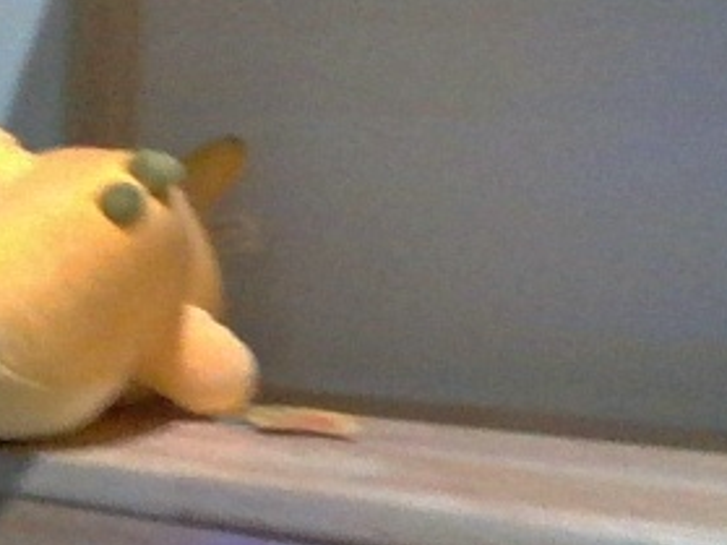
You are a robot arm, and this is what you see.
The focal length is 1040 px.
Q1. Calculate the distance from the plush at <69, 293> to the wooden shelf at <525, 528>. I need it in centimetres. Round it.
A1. Approximately 18 centimetres.

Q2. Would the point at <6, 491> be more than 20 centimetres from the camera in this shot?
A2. Yes.

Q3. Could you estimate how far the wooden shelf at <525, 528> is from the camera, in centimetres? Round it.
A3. Approximately 33 centimetres.

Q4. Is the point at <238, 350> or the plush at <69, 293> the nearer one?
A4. The plush at <69, 293>.

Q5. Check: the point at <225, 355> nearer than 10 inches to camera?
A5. No.

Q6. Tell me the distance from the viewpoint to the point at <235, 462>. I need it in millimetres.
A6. Approximately 389 millimetres.

